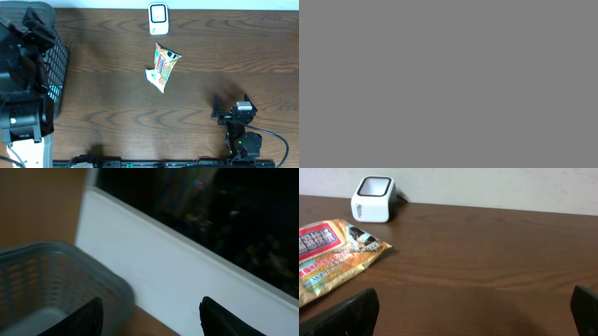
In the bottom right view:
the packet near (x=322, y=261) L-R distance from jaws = Left: 22.8 cm.
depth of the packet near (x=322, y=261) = 28.3 cm.
